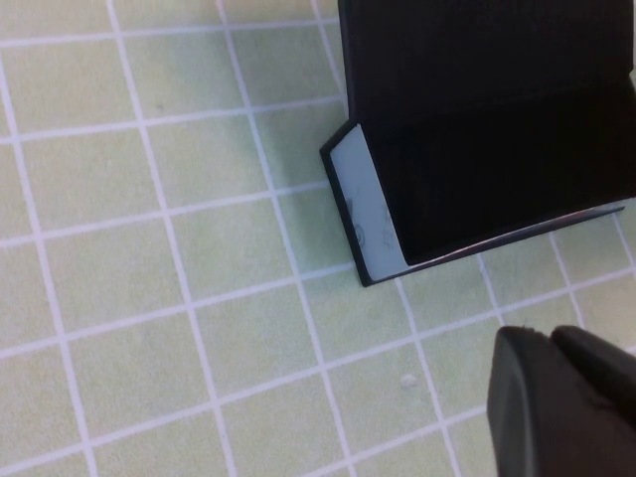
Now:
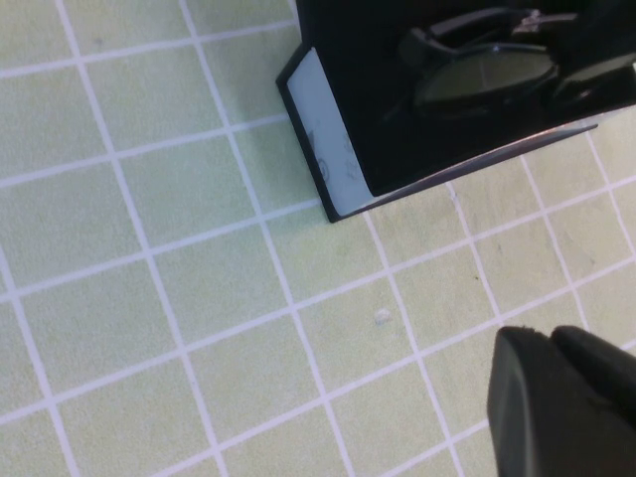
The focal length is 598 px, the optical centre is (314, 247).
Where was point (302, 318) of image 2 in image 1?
[331, 378]
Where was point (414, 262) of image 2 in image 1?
[442, 330]
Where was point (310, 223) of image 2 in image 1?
[344, 285]
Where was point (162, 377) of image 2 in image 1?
[194, 427]
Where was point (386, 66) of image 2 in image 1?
[425, 144]
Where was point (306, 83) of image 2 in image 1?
[348, 154]
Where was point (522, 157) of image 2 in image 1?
[550, 234]
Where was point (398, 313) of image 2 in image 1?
[425, 380]
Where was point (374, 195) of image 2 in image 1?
[408, 263]
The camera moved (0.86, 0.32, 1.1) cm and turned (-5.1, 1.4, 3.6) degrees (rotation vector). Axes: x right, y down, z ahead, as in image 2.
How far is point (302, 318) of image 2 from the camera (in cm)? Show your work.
In image 1: (331, 378)
Lens distortion: small
Corrected for the turn = (331, 378) rotated by (5.1, -1.4, -3.6) degrees = (323, 322)
Parallax in x = 323 - 302 = 21 px
Pixels from centre = 323 - 314 = 9 px
Depth = (focal length * move right - pixels from centre * move ahead) / parallax = (598 * 0.86 - 9 * 1.1) / 21 = (514.28 - 9.9) / 21 = 504.38 / 21 = 24.0 cm
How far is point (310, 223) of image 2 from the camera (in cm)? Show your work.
In image 1: (344, 285)
Lens distortion: small
Corrected for the turn = (344, 285) rotated by (5.1, -1.4, -3.6) degrees = (330, 230)
Parallax in x = 330 - 310 = 20 px
Pixels from centre = 330 - 314 = 16 px
Depth = (focal length * move right - pixels from centre * move ahead) / parallax = (598 * 0.86 - 16 * 1.1) / 20 = (514.28 - 17.6) / 20 = 496.68 / 20 = 24.8 cm
